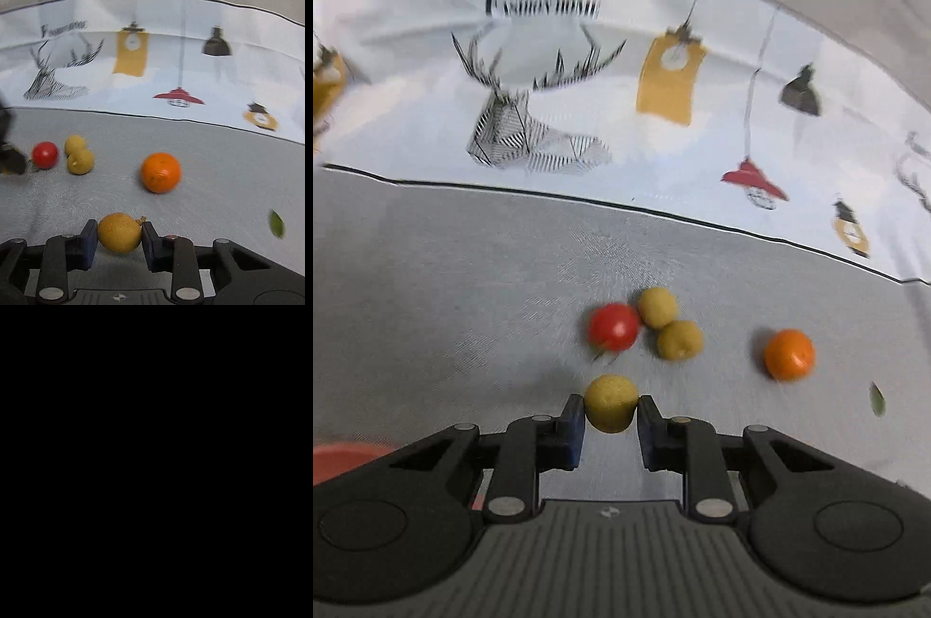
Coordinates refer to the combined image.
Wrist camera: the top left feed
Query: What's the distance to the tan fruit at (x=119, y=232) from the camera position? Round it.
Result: Close to 0.12 m.
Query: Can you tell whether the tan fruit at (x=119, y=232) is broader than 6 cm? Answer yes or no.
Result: no
